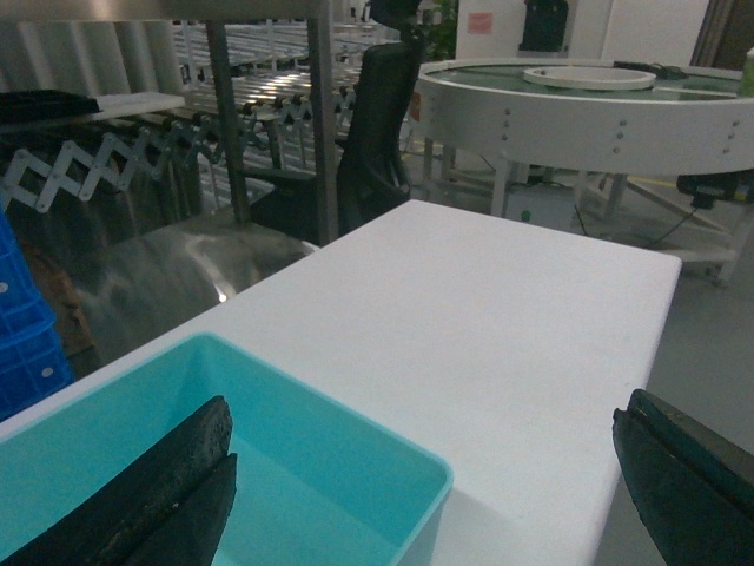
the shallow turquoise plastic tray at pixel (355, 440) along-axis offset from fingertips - 14.1 cm
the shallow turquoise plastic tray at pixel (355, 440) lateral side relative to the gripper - Left
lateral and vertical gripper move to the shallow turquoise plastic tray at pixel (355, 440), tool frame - 3.0 cm to the left / 16.5 cm down
